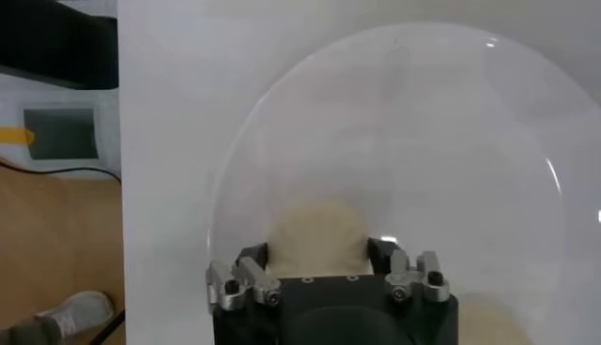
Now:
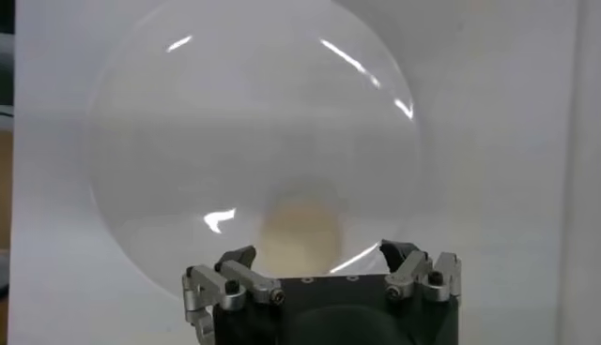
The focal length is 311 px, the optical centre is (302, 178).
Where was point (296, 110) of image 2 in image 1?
[452, 184]
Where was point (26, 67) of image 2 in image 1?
[134, 164]
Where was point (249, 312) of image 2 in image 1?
on the gripper
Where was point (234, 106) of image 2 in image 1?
[375, 187]
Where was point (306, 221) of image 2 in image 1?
[474, 327]
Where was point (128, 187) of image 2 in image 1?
hidden
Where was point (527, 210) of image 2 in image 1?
out of view
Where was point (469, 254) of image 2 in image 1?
out of view
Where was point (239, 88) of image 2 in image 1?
[380, 164]
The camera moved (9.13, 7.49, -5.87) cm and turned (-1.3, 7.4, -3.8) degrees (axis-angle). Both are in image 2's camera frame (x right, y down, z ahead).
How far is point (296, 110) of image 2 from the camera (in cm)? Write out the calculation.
In image 1: (452, 184)
Lens distortion: small
Without the rotation = (452, 184) rotated by (1.3, -7.4, 3.8) degrees = (405, 185)
Parallax in x = 405 - 296 = 109 px
Pixels from centre = 405 - 302 = 103 px
Depth = (focal length * move right - pixels from centre * move ahead) / parallax = (311 * 9.13 - 103 * (-5.87)) / 109 = (2839.43 - (-604.61)) / 109 = 3444.04 / 109 = 31.6 cm
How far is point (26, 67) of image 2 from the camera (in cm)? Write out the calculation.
In image 1: (134, 164)
Lens distortion: small
Without the rotation = (134, 164) rotated by (1.3, -7.4, 3.8) degrees = (79, 142)
Parallax in y = 142 - 67 = 75 px
Pixels from centre = 142 - 178 = -36 px
Depth = (focal length * move down - pixels from centre * move ahead) / parallax = (311 * 7.49 - (-36) * (-5.87)) / 75 = (2329.39 - 211.32) / 75 = 2118.07 / 75 = 28.2 cm
